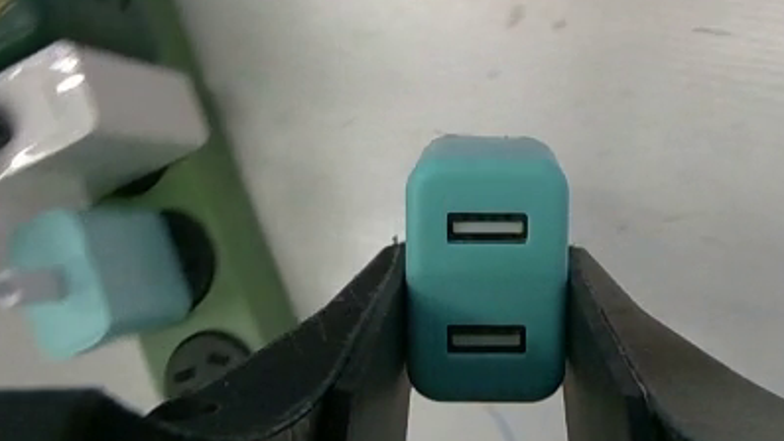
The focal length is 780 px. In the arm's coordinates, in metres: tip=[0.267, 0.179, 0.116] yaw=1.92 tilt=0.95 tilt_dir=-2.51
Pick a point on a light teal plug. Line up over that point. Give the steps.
Light teal plug: pixel (485, 197)
Spot straight below the gripper: (487, 264)
Offset right in the picture ≈ 0.010 m
Offset up in the picture ≈ 0.013 m
Picture right, in the arm's axes = (cos(yaw), sin(yaw)) = (cos(1.92), sin(1.92)) = (-0.342, 0.940)
Picture up, in the arm's axes = (-sin(yaw), cos(yaw)) = (-0.940, -0.342)
Move = offset right × picture right + offset up × picture up = 0.010 × (-0.342, 0.940) + 0.013 × (-0.940, -0.342) = (-0.016, 0.005) m
New position = tip + move = (0.267, 0.179) + (-0.016, 0.005) = (0.251, 0.184) m
Distance to move = √((-0.016)² + 0.005²) = 0.017 m
Lined up already (within 0.02 m)? 0.017 < 0.02, so yes
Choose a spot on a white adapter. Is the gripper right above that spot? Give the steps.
White adapter: pixel (99, 119)
Spot straight below the gripper: (487, 264)
Offset right in the picture ≈ -0.121 m
Offset up in the picture ≈ 0.033 m
Picture right, in the arm's axes = (cos(yaw), sin(yaw)) = (cos(1.92), sin(1.92)) = (-0.342, 0.940)
Picture up, in the arm's axes = (-sin(yaw), cos(yaw)) = (-0.940, -0.342)
Move = offset right × picture right + offset up × picture up = -0.121 × (-0.342, 0.940) + 0.033 × (-0.940, -0.342) = (0.010, -0.125) m
New position = tip + move = (0.267, 0.179) + (0.010, -0.125) = (0.277, 0.054) m
Distance to move = √(0.010² + (-0.125)²) = 0.125 m
Lined up (within 0.02 m)? 0.125 ≥ 0.02, so no
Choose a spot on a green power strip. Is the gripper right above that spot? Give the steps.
Green power strip: pixel (245, 312)
Spot straight below the gripper: (487, 264)
Offset right in the picture ≈ -0.117 m
Offset up in the picture ≈ -0.027 m
Picture right, in the arm's axes = (cos(yaw), sin(yaw)) = (cos(1.92), sin(1.92)) = (-0.342, 0.940)
Picture up, in the arm's axes = (-sin(yaw), cos(yaw)) = (-0.940, -0.342)
Move = offset right × picture right + offset up × picture up = -0.117 × (-0.342, 0.940) + (-0.027) × (-0.940, -0.342) = (0.065, -0.101) m
New position = tip + move = (0.267, 0.179) + (0.065, -0.101) = (0.332, 0.078) m
Distance to move = √(0.065² + (-0.101)²) = 0.120 m
Lined up (within 0.02 m)? 0.120 ≥ 0.02, so no
